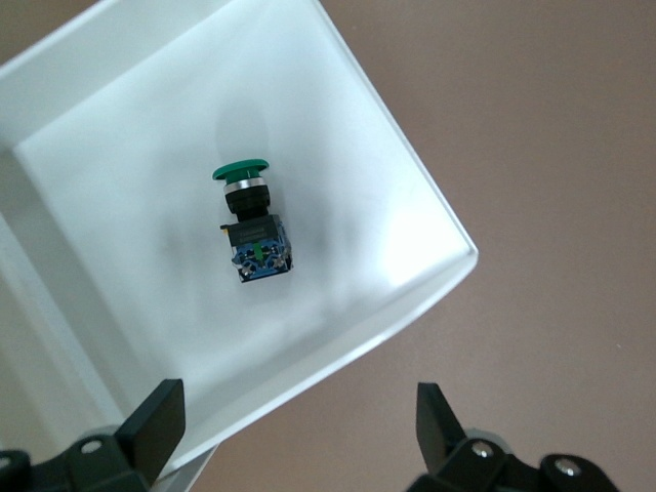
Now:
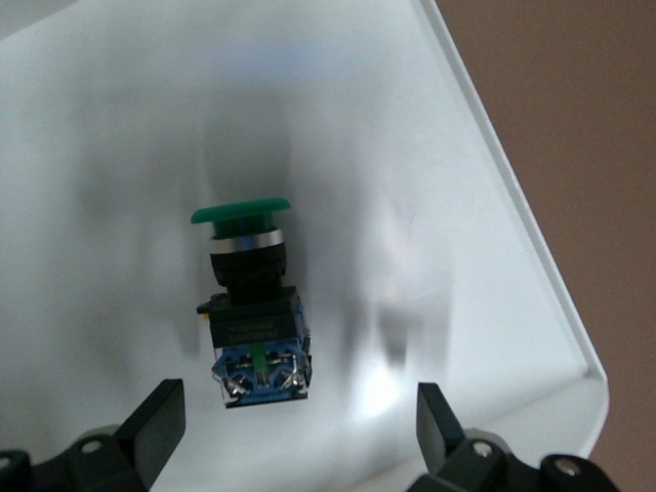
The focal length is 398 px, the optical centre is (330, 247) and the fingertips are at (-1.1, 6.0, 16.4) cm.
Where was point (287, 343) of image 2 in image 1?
[273, 240]
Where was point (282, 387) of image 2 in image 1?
[273, 267]
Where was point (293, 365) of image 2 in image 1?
[278, 253]
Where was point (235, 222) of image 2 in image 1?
[236, 173]
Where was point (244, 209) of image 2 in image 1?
[240, 164]
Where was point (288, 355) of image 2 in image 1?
[274, 247]
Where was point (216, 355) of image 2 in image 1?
[233, 251]
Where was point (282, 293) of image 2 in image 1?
[268, 215]
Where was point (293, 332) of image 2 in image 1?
[276, 233]
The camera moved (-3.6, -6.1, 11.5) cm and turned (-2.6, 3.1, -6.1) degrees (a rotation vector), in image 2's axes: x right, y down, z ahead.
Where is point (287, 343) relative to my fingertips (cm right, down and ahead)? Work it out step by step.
In image 1: (273, 240)
Lens distortion: small
With the camera's turn undone = (273, 240) rotated by (2.6, -3.1, 6.1) degrees = (253, 215)
Disparity in y = 215 - 343 = -128 px
Pixels from centre = 215 - 247 = -32 px
Depth = (focal length * move down - pixels from centre * move ahead) / disparity = (398 * (-6.1) - (-32) * 11.5) / (-128) = (-2427.8 - (-368)) / (-128) = -2059.8 / (-128) = 16.1 cm
Right of the camera = (x - centre x) * depth / focal length = (287 - 330) * 16.1 / 398 = -1.7 cm
Down from the camera = (y - centre y) * depth / focal length = (343 - 247) * 16.1 / 398 = 3.9 cm
Offset = (right, down, depth) - fingertips = (-1.7, 3.9, 16.1) - (-1.1, 6.0, 16.4) = (-0.6, -2.1, -0.3) cm
Between the fingers? no
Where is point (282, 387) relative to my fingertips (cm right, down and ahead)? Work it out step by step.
In image 1: (273, 267)
Lens distortion: small
With the camera's turn undone = (273, 267) rotated by (2.6, -3.1, 6.1) degrees = (250, 242)
Disparity in y = 242 - 387 = -145 px
Pixels from centre = 242 - 247 = -5 px
Depth = (focal length * move down - pixels from centre * move ahead) / disparity = (398 * (-6.1) - (-5) * 11.5) / (-145) = (-2427.8 - (-57.5)) / (-145) = -2370.3 / (-145) = 16.3 cm
Right of the camera = (x - centre x) * depth / focal length = (282 - 330) * 16.3 / 398 = -2.0 cm
Down from the camera = (y - centre y) * depth / focal length = (387 - 247) * 16.3 / 398 = 5.7 cm
Offset = (right, down, depth) - fingertips = (-2.0, 5.7, 16.3) - (-1.1, 6.0, 16.4) = (-0.9, -0.3, -0.1) cm
Between the fingers? yes
